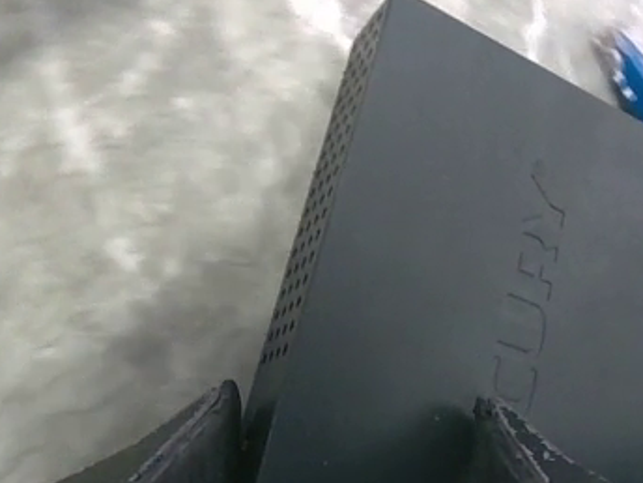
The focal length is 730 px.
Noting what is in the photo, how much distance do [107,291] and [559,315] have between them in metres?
0.097

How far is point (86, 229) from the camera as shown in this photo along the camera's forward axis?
0.511 feet

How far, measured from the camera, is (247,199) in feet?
0.557

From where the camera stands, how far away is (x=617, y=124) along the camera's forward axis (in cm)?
17.8

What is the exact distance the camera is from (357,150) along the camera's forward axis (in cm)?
15.2

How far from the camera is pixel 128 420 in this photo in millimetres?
148

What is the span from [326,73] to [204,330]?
7.1cm

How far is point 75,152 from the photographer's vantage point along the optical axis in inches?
6.27

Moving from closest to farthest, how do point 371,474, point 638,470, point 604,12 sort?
point 371,474 < point 638,470 < point 604,12

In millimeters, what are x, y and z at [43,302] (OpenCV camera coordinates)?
(-54, 12, 149)

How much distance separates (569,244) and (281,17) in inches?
3.46

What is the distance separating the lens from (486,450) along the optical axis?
0.130m

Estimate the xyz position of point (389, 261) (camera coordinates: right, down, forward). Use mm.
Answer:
(14, 4, 148)

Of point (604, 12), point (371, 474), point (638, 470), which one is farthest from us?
point (604, 12)

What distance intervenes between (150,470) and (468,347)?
7.4cm

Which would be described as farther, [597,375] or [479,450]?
[597,375]

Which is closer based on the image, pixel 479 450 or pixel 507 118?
pixel 479 450

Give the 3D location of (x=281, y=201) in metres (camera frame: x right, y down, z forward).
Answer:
(-0.009, -0.009, 0.173)

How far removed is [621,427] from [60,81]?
0.143m

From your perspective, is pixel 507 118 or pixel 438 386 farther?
pixel 507 118

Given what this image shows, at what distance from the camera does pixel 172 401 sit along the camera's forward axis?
152 millimetres

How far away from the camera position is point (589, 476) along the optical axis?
0.094 metres

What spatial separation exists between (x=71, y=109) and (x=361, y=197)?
64 mm
